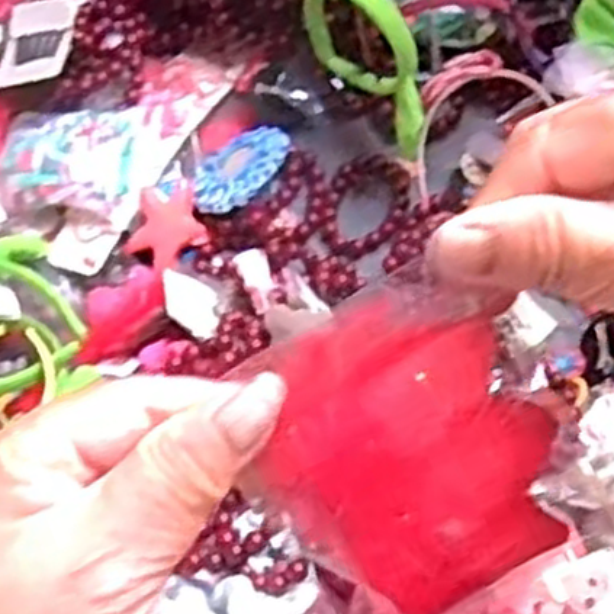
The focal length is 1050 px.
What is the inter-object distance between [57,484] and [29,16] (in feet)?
2.572

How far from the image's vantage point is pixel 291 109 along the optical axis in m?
0.963

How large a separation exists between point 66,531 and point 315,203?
2.267ft

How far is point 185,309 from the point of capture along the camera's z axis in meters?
0.822

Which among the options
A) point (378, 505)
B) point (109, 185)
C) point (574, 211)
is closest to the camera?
point (574, 211)

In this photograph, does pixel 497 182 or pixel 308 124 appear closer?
pixel 497 182

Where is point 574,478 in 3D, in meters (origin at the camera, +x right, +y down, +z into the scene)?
(0.193, 0.124, 0.745)

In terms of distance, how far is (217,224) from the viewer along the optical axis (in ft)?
2.949

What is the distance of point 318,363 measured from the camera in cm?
25.6

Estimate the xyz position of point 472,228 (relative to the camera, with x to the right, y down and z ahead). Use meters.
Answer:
(0.038, -0.018, 0.238)

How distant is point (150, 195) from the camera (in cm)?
90.6

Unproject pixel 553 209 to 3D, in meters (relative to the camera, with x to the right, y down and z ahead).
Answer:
(0.057, -0.022, 0.237)

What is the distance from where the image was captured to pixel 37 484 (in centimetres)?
24.5

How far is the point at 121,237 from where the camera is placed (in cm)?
90.6

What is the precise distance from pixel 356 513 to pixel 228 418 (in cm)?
4.6

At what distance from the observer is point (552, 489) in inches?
29.59

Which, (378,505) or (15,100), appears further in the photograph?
(15,100)

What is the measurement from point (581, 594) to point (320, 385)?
480 millimetres

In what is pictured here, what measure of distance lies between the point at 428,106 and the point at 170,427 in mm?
654

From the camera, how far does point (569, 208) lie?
0.236 meters

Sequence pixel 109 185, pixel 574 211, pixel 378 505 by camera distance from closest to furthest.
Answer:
pixel 574 211 < pixel 378 505 < pixel 109 185

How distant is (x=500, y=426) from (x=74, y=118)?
725mm
